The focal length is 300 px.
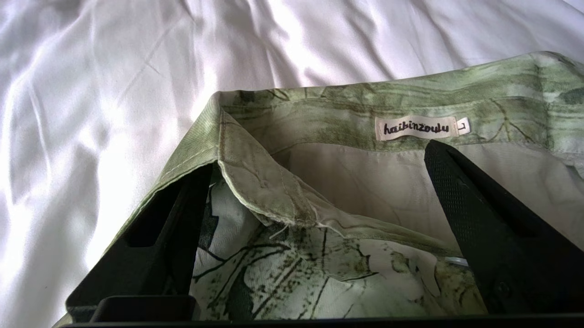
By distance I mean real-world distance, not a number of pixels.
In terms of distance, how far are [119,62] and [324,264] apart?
0.162 metres

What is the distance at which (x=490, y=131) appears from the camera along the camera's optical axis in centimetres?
17.6

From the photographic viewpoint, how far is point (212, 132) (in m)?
0.131

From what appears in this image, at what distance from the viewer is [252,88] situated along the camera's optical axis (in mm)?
180

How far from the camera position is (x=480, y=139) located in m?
0.175

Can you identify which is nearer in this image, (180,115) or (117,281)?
(117,281)

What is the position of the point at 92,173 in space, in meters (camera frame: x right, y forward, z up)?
(-0.102, 0.150, -0.003)

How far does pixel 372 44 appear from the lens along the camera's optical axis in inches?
8.25

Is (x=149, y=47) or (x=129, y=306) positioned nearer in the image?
(x=129, y=306)

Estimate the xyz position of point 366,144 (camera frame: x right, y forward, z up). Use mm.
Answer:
(45, 176, 15)

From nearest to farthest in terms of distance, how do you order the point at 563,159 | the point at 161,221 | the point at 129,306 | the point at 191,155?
the point at 129,306, the point at 161,221, the point at 191,155, the point at 563,159

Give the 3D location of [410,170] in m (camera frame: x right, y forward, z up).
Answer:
(0.070, 0.174, -0.001)

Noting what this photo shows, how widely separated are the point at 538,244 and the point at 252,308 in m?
0.116

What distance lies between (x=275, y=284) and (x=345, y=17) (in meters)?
0.188

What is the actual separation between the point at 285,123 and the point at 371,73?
7.6 cm

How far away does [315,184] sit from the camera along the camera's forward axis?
161 millimetres

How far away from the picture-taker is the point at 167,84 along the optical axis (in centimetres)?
17.1

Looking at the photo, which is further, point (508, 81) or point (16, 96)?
point (508, 81)

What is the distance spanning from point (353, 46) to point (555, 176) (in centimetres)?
15.1

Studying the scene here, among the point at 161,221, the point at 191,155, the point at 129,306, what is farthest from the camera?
the point at 191,155

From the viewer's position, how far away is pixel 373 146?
0.177 m

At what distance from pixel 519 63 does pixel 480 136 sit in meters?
0.064

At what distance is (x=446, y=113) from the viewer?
18.6 cm
